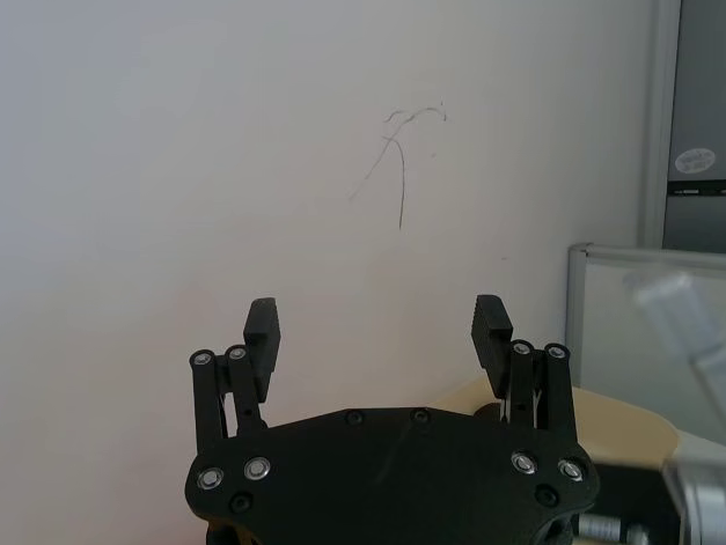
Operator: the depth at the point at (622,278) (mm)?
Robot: 750 millimetres
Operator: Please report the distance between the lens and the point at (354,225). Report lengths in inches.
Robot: 20.2 inches
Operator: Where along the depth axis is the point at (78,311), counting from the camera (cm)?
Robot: 35.7 centimetres
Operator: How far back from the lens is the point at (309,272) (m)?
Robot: 0.491 metres
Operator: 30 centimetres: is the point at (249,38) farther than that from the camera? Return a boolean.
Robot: true
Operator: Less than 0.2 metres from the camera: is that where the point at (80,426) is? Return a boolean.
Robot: false
